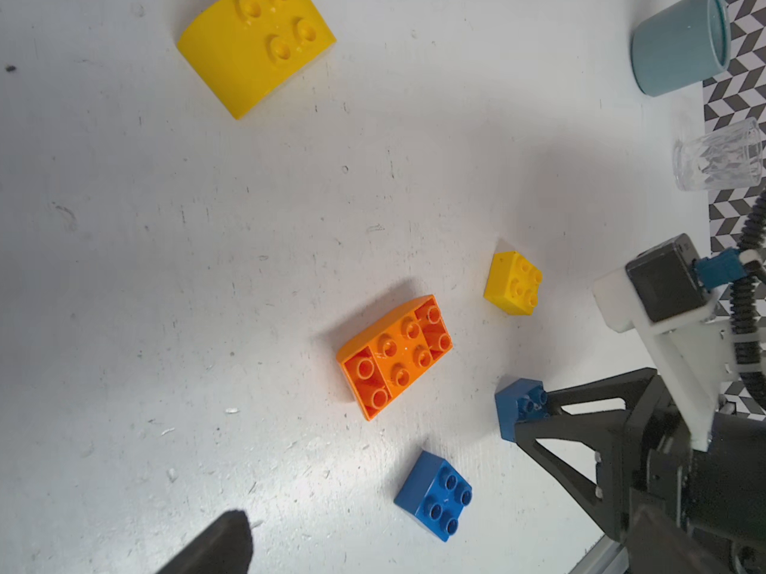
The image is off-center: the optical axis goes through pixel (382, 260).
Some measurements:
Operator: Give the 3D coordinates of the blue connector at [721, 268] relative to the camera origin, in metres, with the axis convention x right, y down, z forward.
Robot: [0.138, -0.008, 0.181]
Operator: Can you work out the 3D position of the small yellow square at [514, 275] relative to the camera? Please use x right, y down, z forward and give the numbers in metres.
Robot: [0.067, -0.007, 0.269]
